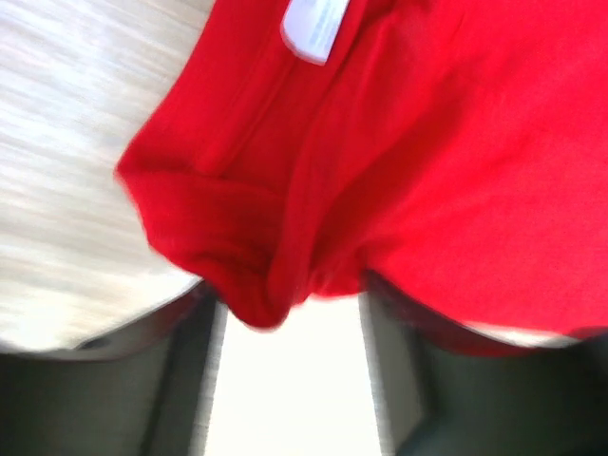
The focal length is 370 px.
Prompt: What depth does the camera see the white label at (319, 25) at, in millimetres? Just the number.
Response: 109

Prompt: What's the camera's distance to the surface at (93, 24), in millimetres? Just the number.
Response: 107

Prompt: Can you estimate how far the surface at (93, 24) is from the white label at (319, 25), in millimetres? Just the number.
Response: 66

